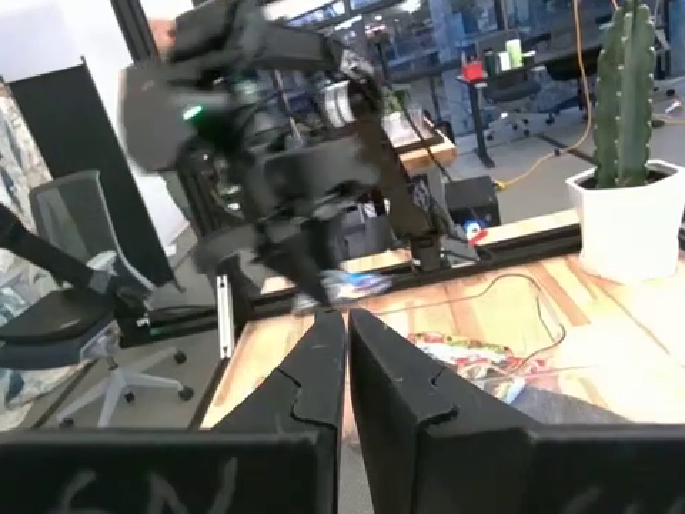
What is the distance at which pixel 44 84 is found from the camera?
2.86m

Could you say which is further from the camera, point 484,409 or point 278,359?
point 278,359

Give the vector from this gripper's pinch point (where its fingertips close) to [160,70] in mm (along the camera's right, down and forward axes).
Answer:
(-133, -151, 213)

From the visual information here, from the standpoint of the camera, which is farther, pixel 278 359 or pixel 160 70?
pixel 278 359

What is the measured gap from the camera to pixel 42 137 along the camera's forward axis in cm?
290.3

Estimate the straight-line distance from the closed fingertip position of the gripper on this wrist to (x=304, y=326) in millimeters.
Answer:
724

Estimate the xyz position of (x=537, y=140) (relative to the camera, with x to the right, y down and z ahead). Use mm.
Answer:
(1804, -1083, 4434)

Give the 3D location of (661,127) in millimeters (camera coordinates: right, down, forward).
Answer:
(2540, -1031, 3852)

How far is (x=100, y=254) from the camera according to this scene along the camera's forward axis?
1941 mm

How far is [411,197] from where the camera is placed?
29.05 inches

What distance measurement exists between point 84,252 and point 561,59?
4.06m

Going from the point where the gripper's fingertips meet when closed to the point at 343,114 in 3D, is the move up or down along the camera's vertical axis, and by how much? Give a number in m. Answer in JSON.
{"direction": "up", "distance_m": 0.202}

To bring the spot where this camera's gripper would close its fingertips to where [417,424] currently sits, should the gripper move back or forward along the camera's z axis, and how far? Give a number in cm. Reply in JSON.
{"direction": "back", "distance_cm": 4.7}

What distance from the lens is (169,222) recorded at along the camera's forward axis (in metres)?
4.01

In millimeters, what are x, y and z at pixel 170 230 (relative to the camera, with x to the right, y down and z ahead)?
(-1536, -235, 4049)

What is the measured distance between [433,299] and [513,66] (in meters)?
3.72

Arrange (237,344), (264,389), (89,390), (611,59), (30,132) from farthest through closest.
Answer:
(30,132) → (89,390) → (237,344) → (611,59) → (264,389)

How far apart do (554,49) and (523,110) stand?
617 millimetres

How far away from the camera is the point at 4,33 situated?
3155 mm

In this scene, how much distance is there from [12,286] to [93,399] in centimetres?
87.8

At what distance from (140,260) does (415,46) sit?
3268 millimetres

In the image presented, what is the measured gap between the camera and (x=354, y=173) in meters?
0.40

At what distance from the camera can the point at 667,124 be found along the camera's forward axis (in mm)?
3878

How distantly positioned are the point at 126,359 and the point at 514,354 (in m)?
2.39

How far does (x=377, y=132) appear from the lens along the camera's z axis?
628mm

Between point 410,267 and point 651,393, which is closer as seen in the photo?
point 651,393

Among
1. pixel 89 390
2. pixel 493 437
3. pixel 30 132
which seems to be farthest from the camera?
pixel 30 132
